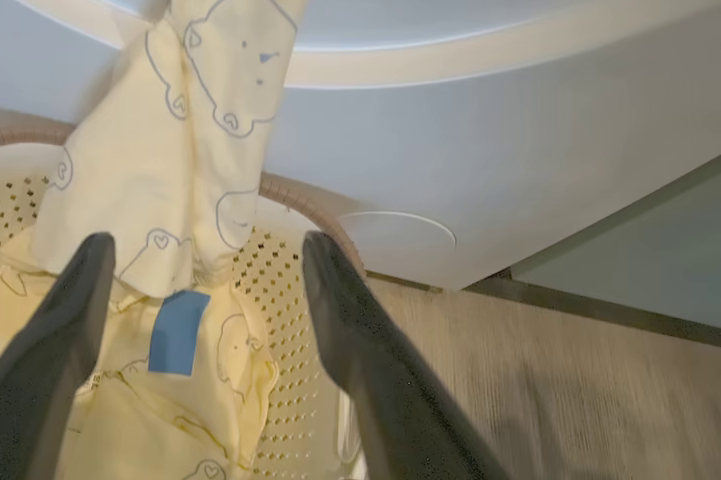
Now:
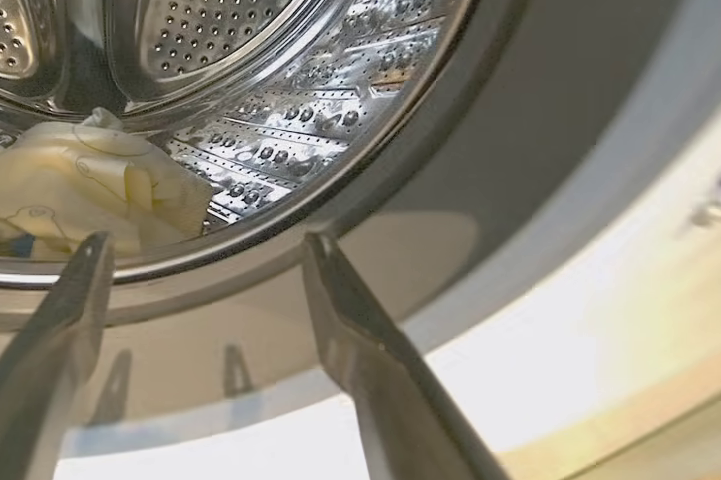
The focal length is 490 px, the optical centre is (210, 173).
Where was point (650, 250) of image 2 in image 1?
out of view
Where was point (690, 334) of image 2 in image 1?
out of view
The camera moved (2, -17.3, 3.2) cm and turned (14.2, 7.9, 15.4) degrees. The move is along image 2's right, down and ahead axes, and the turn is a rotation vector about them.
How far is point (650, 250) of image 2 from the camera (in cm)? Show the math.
In image 1: out of view, so can't triangulate
Depth by eye ≈ 13.9 cm
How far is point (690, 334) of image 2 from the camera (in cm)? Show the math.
In image 1: out of view, so can't triangulate
Depth by eye ≈ 16.1 cm
